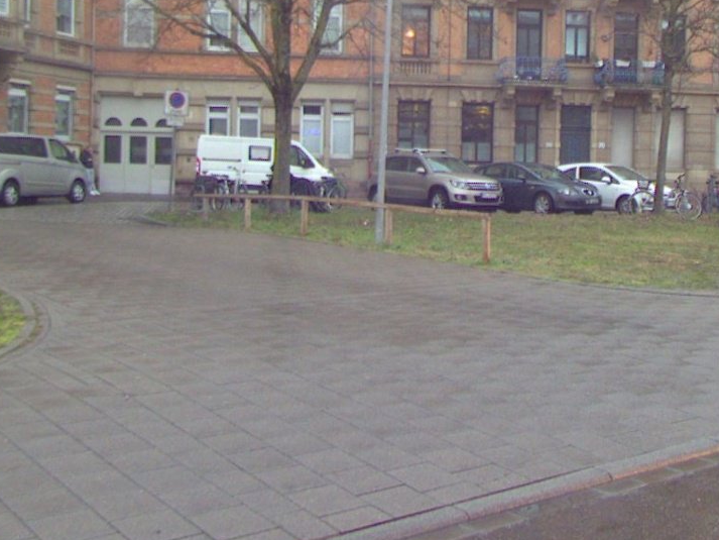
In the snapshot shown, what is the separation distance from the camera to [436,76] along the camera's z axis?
37719 mm

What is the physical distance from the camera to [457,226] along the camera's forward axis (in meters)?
20.5

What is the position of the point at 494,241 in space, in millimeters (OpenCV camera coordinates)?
(2300, -472, 16922)

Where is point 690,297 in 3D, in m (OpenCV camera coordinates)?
(3.57, 0.27, 10.82)

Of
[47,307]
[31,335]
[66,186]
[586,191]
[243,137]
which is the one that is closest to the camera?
[31,335]

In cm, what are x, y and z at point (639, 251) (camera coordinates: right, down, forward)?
(446, -29, 1590)

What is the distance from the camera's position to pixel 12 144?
2742 centimetres

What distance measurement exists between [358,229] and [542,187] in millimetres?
8250

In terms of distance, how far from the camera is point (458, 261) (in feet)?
44.2

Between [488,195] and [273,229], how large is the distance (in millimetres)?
7794

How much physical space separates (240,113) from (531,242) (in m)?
22.5

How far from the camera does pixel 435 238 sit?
17328mm

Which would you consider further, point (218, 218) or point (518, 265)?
point (218, 218)

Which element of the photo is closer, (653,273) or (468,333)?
(468,333)

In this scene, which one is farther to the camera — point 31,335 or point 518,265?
point 518,265

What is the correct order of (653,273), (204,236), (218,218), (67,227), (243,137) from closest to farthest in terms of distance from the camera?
(653,273)
(204,236)
(67,227)
(218,218)
(243,137)

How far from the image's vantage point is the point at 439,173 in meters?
25.3

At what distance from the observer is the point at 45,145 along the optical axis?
28.7 meters

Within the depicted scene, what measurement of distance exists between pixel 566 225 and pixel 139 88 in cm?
2072

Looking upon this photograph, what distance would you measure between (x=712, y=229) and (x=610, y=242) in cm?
482

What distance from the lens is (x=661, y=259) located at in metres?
14.7

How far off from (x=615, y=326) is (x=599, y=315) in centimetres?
50

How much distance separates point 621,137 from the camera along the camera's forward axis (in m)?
39.0
